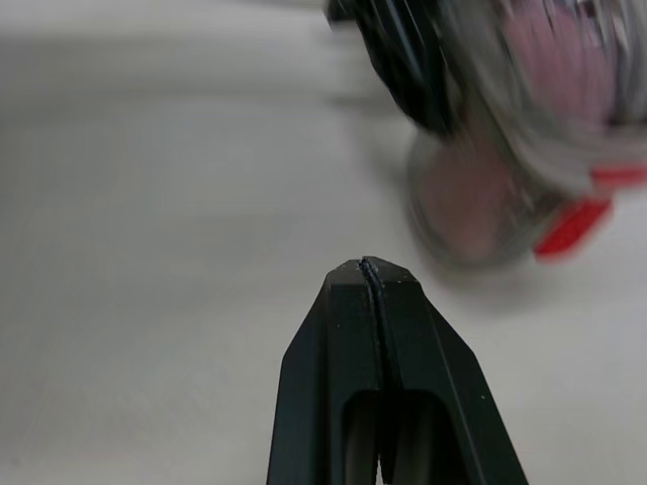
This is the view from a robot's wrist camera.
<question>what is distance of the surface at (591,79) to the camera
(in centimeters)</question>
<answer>approx. 10.9 centimeters</answer>
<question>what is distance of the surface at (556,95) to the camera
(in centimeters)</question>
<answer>approx. 10.9 centimeters</answer>
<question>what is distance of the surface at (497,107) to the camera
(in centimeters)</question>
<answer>approx. 11.4 centimeters</answer>
